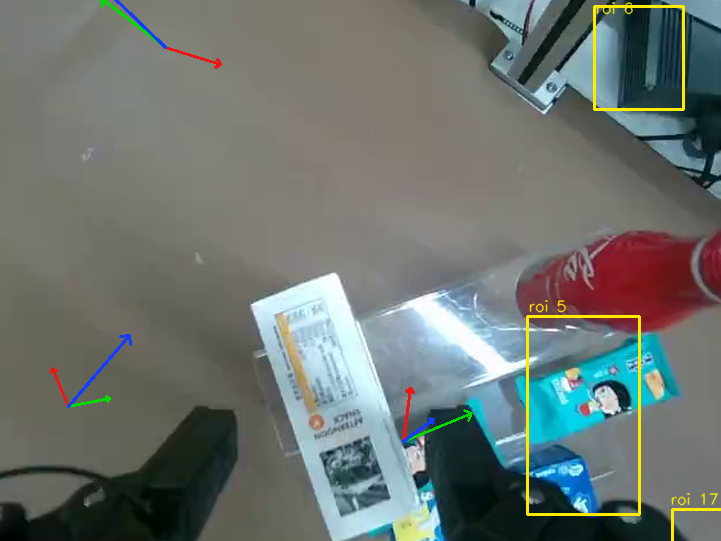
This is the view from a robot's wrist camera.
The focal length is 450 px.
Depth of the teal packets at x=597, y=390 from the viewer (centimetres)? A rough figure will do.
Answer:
34
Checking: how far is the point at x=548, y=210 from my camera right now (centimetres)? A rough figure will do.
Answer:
49
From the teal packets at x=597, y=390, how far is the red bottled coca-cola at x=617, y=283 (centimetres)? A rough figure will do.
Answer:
18
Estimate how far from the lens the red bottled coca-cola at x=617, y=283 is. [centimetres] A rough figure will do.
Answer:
20
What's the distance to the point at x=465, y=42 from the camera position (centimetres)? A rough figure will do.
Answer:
50
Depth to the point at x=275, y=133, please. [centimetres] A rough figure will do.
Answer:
49
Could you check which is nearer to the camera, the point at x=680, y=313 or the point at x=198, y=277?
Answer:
point at x=680, y=313
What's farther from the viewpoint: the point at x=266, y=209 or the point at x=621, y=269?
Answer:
point at x=266, y=209
